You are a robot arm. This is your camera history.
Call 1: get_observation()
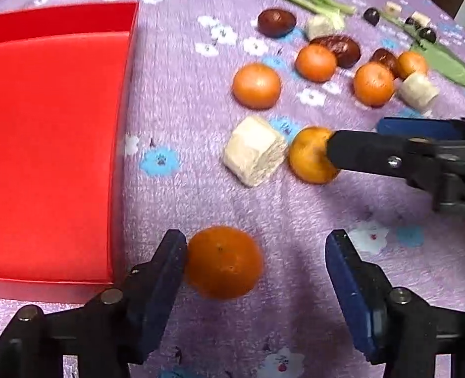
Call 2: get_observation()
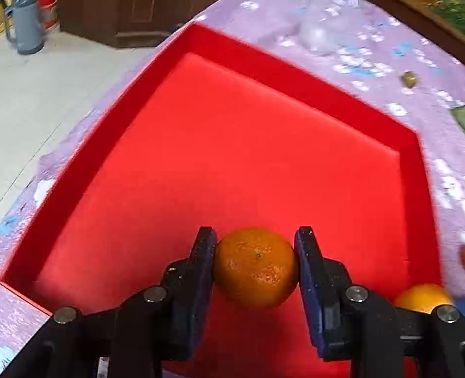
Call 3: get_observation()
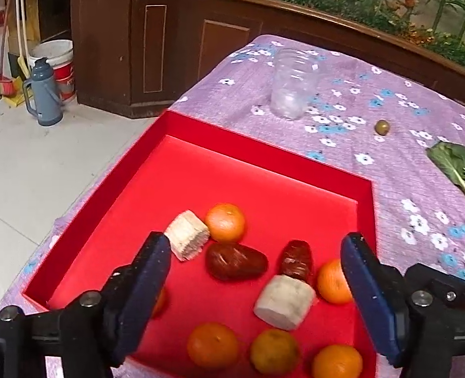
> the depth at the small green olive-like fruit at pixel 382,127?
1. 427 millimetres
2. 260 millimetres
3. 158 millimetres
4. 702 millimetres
1. 427 millimetres
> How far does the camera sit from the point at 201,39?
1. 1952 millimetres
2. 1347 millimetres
2. 1347 millimetres
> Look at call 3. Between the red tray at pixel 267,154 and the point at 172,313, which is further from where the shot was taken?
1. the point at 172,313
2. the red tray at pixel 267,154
2. the red tray at pixel 267,154
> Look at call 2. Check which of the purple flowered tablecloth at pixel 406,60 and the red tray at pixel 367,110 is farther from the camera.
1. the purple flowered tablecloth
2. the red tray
1. the purple flowered tablecloth
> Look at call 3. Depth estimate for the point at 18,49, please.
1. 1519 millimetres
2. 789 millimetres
1. 1519 millimetres
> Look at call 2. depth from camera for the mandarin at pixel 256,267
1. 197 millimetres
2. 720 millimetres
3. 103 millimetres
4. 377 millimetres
3. 103 millimetres
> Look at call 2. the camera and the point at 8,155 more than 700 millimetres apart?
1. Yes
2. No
1. Yes
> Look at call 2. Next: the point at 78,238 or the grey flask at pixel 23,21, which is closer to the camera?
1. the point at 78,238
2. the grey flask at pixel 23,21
1. the point at 78,238
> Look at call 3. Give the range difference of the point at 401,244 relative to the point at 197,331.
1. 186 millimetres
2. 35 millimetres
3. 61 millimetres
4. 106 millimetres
4. 106 millimetres
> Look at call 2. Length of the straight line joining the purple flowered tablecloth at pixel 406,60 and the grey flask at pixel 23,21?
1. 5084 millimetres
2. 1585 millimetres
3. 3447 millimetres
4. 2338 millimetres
2. 1585 millimetres
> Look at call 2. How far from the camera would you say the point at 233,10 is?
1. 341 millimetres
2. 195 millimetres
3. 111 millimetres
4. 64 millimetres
1. 341 millimetres
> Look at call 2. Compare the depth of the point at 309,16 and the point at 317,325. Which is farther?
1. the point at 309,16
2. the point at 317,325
1. the point at 309,16
